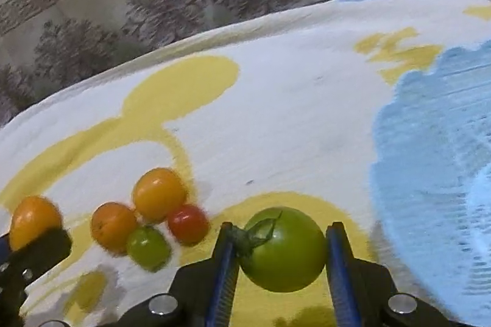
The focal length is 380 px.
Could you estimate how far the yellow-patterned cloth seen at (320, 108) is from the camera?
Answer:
0.312 meters.
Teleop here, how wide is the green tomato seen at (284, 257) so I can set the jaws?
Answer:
0.029 meters.
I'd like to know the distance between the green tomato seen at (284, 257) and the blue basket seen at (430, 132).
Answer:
0.140 meters.
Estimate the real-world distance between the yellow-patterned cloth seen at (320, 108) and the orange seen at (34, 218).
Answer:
0.231 meters.
